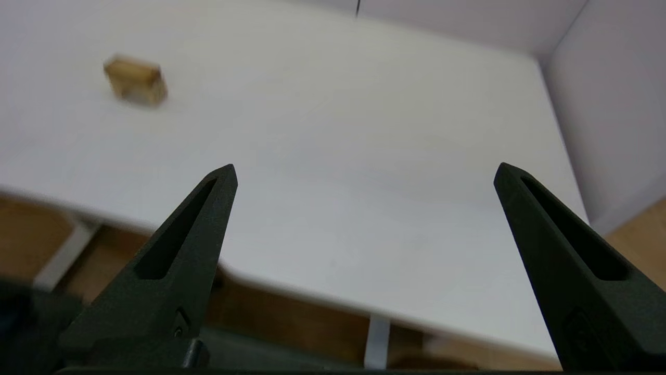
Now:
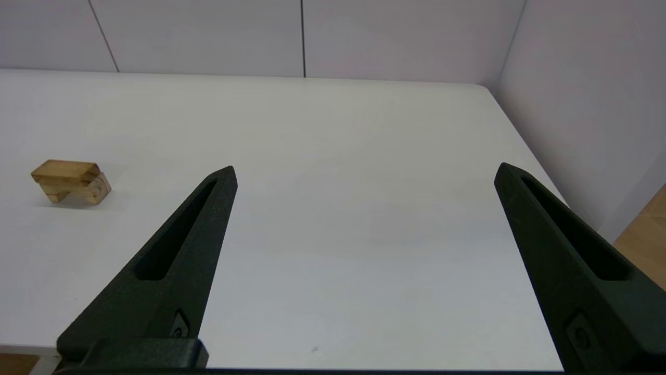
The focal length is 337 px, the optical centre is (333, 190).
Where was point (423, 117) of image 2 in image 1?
[465, 81]
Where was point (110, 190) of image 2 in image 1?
[167, 95]
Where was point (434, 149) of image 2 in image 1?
[467, 115]
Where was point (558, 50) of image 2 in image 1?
[620, 38]
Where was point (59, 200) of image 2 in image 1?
[124, 96]
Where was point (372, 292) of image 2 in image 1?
[384, 229]
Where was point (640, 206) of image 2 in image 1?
[642, 206]
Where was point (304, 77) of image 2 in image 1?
[356, 17]
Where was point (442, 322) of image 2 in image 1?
[437, 264]
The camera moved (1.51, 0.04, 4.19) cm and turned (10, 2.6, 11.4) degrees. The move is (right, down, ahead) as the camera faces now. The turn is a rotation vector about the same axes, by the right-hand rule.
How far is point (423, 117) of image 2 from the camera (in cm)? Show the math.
Match in image 1: (465, 81)
Lens distortion: small
Without the rotation = (465, 81) rotated by (-10, -2.6, -11.4) degrees = (425, 123)
Parallax in y = 123 − 117 = 6 px, too small to triangulate
Depth ≈ 53.4 cm
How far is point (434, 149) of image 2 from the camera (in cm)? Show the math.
Match in image 1: (467, 115)
Lens distortion: small
Without the rotation = (467, 115) rotated by (-10, -2.6, -11.4) degrees = (435, 153)
Parallax in y = 153 − 149 = 4 px, too small to triangulate
Depth ≈ 46.1 cm
